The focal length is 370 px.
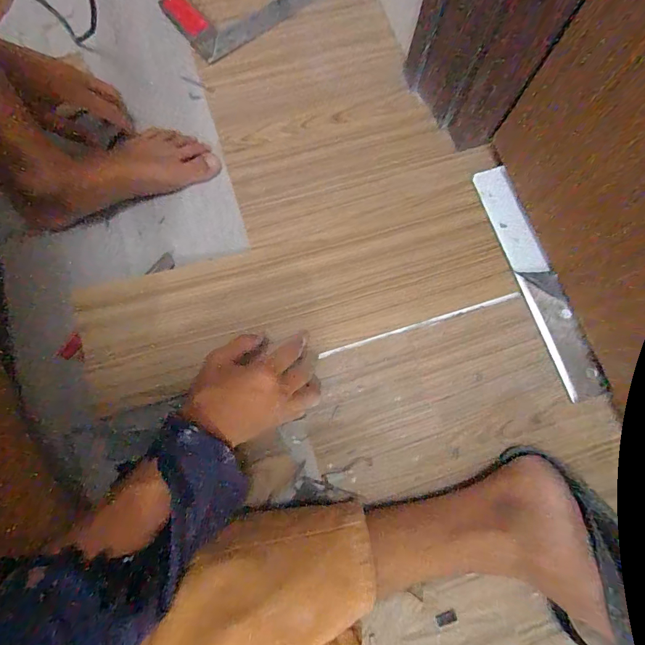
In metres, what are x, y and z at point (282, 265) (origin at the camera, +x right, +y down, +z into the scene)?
(-0.053, -0.075, 0.491)

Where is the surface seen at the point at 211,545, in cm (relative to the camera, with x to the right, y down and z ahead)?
(-10.3, 20.7, 34.6)

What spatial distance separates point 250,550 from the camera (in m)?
0.344

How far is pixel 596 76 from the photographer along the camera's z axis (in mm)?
424

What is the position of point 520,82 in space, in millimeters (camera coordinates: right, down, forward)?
(250, -303, 471)

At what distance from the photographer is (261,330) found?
0.466 m

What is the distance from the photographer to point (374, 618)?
39.6 cm

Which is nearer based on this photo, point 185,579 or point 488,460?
point 185,579

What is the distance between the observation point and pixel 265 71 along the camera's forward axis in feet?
1.863

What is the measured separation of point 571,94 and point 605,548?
1.643 ft

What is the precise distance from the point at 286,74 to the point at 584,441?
649 millimetres

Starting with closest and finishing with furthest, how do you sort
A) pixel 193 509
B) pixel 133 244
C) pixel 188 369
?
1. pixel 193 509
2. pixel 188 369
3. pixel 133 244

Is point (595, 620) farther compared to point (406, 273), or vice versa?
point (406, 273)

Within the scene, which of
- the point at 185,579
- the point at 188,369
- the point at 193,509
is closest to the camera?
the point at 185,579

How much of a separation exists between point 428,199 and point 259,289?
0.269 m

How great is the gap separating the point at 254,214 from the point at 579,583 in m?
0.532

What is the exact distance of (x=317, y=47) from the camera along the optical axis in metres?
0.583

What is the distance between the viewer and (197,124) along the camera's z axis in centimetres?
53.7

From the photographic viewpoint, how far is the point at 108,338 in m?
0.441

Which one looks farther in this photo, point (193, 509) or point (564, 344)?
point (564, 344)

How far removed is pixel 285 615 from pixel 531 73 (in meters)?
0.639

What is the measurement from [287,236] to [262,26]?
37.5 cm

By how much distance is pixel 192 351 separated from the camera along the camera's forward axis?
1.471 feet
